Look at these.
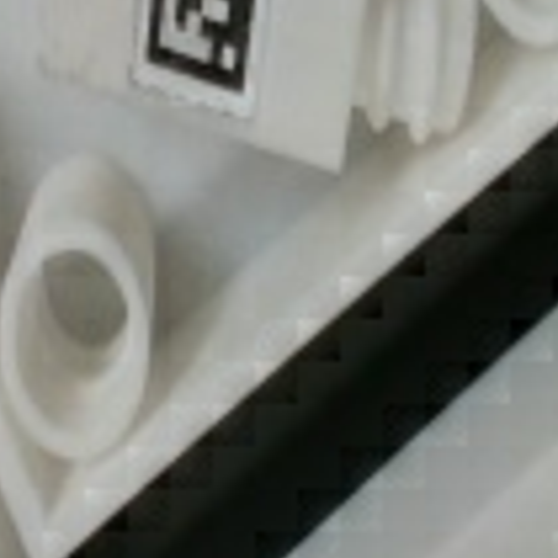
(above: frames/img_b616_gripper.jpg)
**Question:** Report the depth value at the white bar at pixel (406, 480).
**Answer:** about 9 inches

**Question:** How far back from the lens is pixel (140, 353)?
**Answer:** about 7 inches

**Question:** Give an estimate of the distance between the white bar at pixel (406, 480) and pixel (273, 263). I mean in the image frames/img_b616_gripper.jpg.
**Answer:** about 2 inches

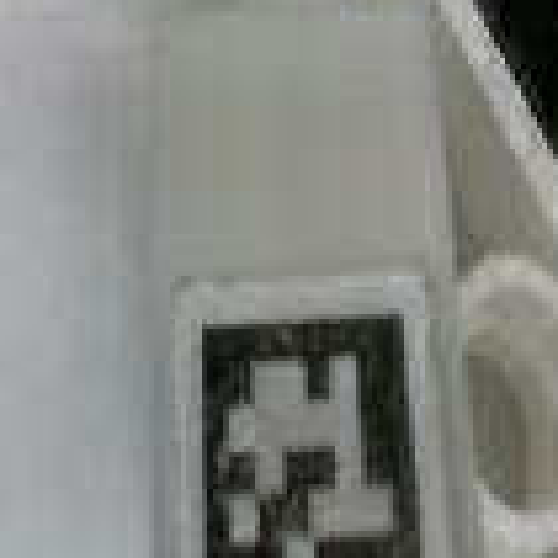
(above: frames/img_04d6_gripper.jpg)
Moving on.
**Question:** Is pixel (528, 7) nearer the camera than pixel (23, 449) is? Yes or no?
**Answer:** no

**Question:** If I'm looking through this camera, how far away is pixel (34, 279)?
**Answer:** about 7 inches

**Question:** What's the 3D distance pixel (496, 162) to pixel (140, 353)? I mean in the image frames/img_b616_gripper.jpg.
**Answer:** about 3 inches

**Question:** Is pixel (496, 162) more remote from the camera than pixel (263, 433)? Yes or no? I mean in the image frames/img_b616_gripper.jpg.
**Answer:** no

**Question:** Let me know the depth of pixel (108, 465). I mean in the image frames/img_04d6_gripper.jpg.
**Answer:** about 7 inches

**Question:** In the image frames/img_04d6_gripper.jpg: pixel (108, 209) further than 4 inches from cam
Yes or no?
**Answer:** yes

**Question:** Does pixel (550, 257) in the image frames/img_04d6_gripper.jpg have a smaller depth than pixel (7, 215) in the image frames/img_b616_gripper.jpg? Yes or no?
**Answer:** yes

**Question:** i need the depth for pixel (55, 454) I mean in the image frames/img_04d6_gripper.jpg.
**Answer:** about 7 inches

